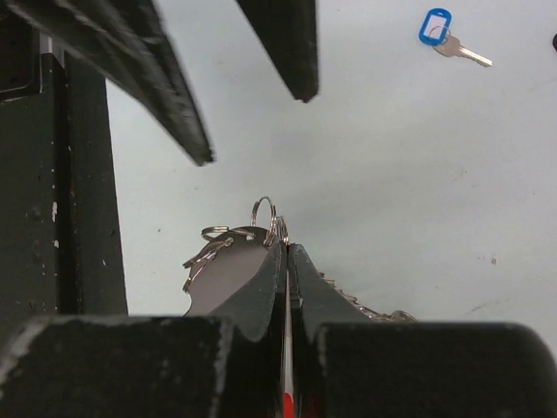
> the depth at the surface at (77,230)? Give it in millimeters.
approximately 281 millimeters
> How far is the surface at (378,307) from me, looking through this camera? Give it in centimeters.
approximately 24.5 centimeters
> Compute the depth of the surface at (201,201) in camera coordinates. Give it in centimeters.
approximately 27.6 centimeters
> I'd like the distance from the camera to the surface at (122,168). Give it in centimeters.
approximately 28.7 centimeters
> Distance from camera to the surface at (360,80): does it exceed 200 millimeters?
yes
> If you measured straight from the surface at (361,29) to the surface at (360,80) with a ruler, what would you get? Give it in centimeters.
approximately 5.9 centimeters
